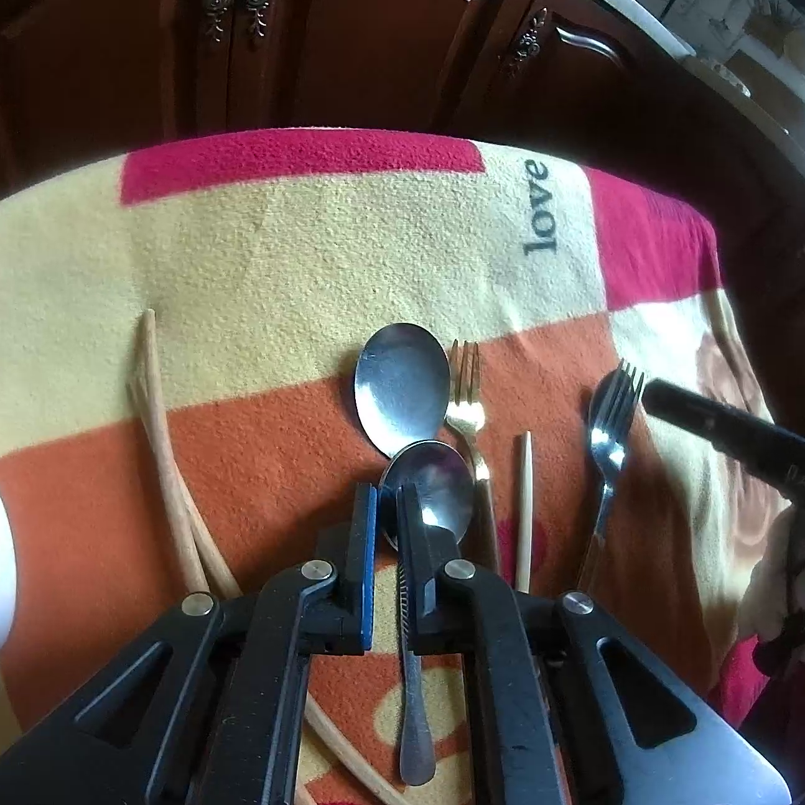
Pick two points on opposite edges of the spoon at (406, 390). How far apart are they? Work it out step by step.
Actual span ≈ 3.8 cm
Edges: (354, 390), (448, 390)
Span in pixels = 448 − 354 = 94 px
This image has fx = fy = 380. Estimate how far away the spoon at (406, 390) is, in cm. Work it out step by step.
Depth = focal length × actual span / span in pixels = 380 × 3.8 / 94 = 15.4 cm
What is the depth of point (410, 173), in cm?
14.5
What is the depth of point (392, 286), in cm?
15.5
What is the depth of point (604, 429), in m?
0.17
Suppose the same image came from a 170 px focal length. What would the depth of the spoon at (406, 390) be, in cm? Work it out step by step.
Depth = focal length × actual span / span in pixels = 170 × 3.8 / 94 = 6.9 cm
